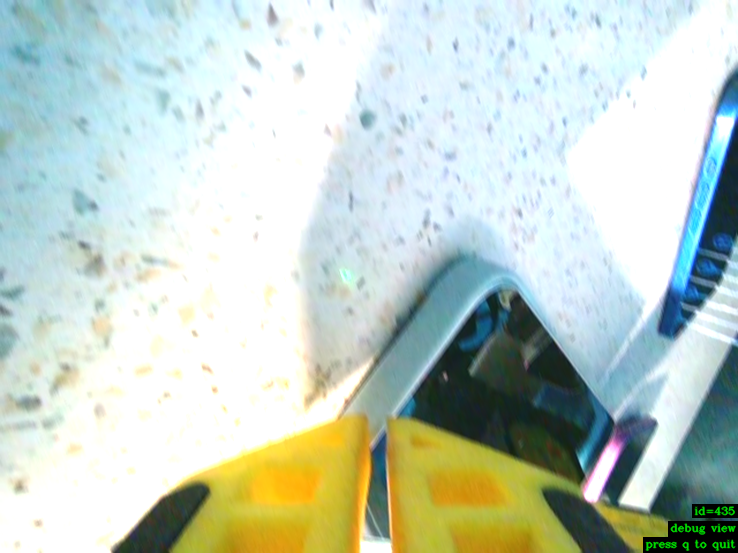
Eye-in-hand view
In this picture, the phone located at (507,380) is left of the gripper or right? right
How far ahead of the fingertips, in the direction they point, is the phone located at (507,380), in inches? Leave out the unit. 1.1
